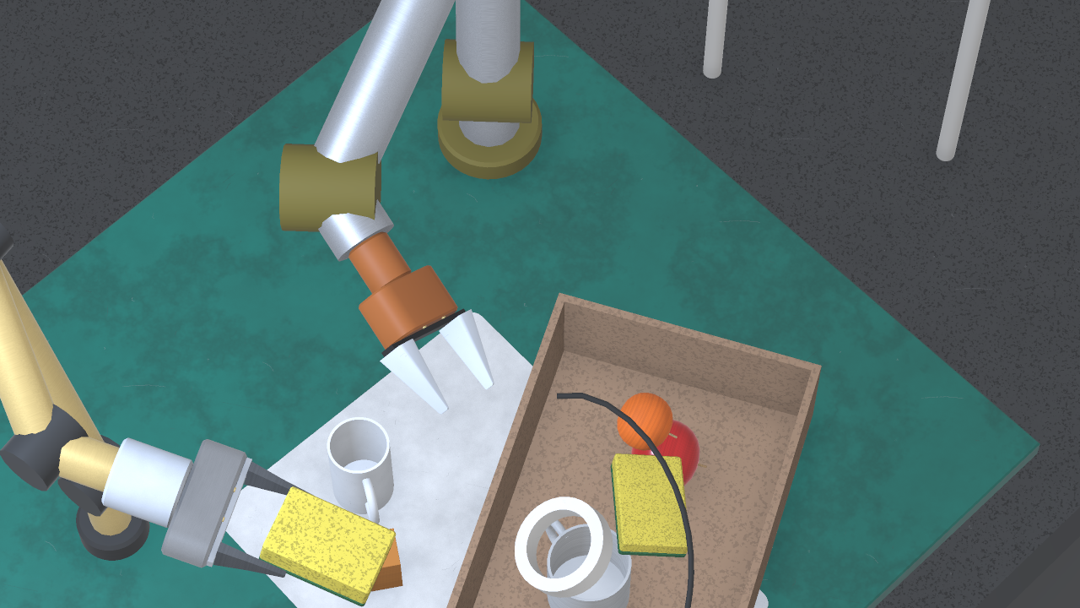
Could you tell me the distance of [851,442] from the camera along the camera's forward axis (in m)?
3.35

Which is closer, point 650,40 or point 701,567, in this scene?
point 701,567

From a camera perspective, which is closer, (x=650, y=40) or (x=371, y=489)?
(x=371, y=489)

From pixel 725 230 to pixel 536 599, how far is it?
51.4 centimetres

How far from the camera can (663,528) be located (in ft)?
10.45

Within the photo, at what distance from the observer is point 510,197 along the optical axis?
11.502 feet

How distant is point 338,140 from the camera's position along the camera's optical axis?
10.443ft

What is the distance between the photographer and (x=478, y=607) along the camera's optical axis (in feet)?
10.68

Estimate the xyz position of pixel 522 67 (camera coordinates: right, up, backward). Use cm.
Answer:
(-2.0, 26.7, -339.3)

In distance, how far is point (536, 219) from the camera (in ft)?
11.46

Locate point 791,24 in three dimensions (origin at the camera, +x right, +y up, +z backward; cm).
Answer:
(39.1, 43.3, -465.2)

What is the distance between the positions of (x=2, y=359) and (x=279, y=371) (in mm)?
580

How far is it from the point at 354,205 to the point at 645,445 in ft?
1.33

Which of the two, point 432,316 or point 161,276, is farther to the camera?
point 161,276

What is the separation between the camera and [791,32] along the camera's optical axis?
15.240 ft

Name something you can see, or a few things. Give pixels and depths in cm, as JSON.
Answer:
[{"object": "mug", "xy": [360, 466], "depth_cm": 333.5}, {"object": "sponge", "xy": [647, 506], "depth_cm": 319.6}]

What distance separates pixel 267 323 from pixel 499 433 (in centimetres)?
30.1

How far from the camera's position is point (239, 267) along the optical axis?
3.46 meters
